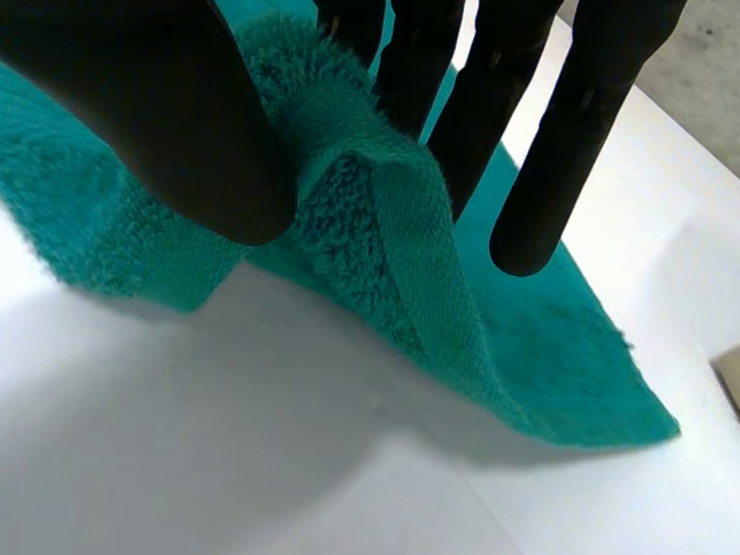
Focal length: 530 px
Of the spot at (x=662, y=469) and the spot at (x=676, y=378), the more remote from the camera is the spot at (x=676, y=378).
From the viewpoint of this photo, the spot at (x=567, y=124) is 0.127 m away.
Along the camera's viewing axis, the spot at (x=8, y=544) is 0.101 m out.
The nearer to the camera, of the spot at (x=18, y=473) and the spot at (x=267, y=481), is the spot at (x=18, y=473).
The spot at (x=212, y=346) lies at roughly 0.138 m from the camera.
